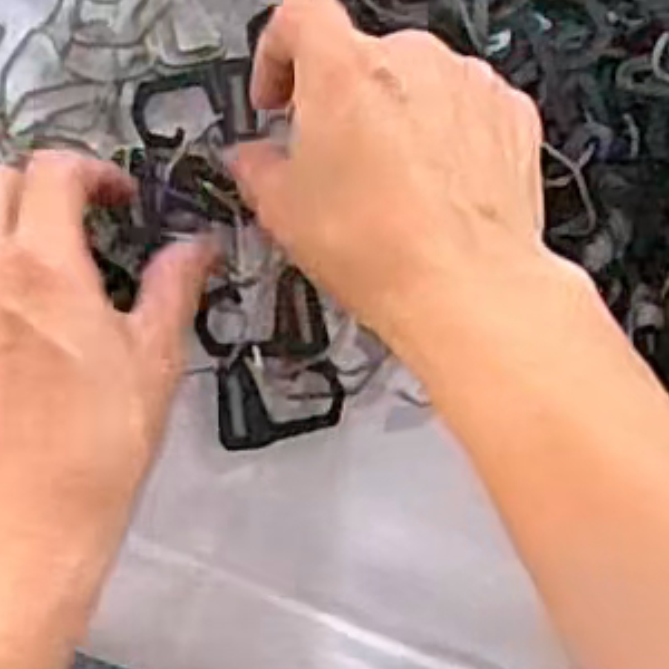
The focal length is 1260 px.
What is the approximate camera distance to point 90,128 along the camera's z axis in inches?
16.23

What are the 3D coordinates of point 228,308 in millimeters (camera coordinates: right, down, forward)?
(-36, -9, 422)

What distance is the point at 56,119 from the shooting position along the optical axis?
0.41 meters

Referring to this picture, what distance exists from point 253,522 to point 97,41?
17.0 cm

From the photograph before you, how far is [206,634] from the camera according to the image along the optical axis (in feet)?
1.39

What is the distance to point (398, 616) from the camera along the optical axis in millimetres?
432

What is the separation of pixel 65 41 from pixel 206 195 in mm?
71

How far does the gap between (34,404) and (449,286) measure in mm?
110

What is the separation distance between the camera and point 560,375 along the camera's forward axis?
0.987ft

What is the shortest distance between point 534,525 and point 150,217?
0.18 metres

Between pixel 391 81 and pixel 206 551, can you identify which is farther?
pixel 206 551

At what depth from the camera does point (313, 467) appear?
43.0 cm

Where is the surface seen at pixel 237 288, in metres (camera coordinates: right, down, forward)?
(-0.033, -0.015, 0.421)

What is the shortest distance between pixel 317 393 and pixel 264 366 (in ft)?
0.07

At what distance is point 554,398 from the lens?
0.972 feet

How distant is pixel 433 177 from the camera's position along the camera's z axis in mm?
326

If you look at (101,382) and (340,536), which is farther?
(340,536)

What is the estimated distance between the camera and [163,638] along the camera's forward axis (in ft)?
1.37

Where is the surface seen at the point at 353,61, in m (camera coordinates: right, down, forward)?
(0.005, -0.074, 0.339)

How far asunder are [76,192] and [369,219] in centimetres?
8.9
